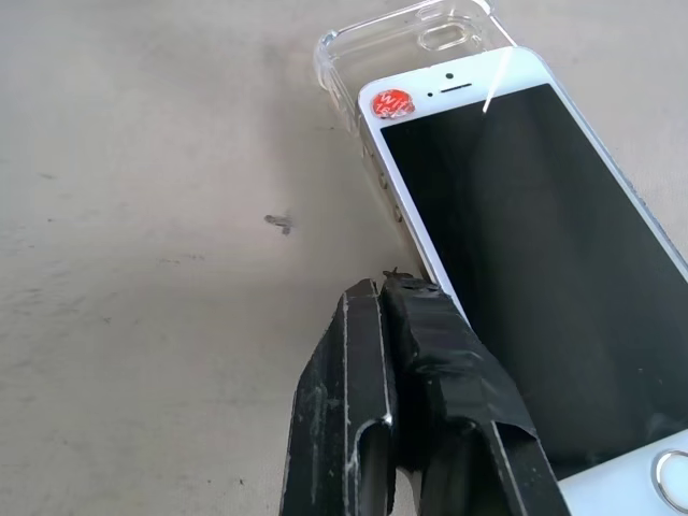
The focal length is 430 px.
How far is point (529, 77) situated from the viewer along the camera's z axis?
0.381 feet

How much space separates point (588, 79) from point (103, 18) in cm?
16.1

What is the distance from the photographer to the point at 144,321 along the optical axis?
0.105 metres

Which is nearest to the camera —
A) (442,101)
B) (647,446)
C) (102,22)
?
(647,446)

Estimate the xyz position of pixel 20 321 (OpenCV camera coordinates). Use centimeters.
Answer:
(-8.1, 1.6, 10.6)

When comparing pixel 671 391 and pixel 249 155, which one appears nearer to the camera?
pixel 671 391

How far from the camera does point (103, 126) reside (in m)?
0.128

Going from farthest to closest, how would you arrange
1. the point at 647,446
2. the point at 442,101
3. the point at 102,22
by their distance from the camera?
the point at 102,22 → the point at 442,101 → the point at 647,446

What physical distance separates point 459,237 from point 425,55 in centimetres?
6.7

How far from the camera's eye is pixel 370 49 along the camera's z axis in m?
0.134

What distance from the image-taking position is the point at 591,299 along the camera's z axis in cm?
9.7

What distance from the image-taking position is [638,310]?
0.096 meters

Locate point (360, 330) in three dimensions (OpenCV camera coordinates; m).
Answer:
(0.004, 0.012, 0.071)

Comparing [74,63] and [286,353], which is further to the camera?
[74,63]

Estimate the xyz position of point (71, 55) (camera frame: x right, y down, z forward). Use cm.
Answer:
(-8.9, -6.7, 13.9)

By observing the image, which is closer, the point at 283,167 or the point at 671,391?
the point at 671,391

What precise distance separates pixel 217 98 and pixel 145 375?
83mm

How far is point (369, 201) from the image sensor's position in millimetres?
114

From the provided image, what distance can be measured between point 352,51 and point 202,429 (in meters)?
0.117

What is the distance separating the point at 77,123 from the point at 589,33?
16.3 cm

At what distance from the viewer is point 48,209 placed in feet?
0.387

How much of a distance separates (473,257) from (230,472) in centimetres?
7.3

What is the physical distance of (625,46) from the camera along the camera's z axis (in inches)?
5.15
